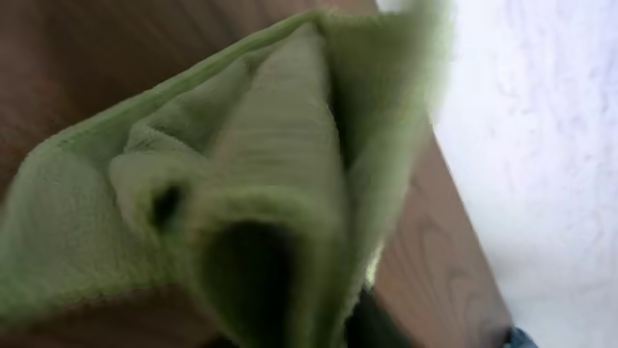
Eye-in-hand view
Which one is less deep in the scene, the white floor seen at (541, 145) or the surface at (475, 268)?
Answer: The white floor seen at (541, 145)
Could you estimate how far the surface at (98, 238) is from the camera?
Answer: 10.1 cm
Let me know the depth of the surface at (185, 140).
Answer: 12.1 cm
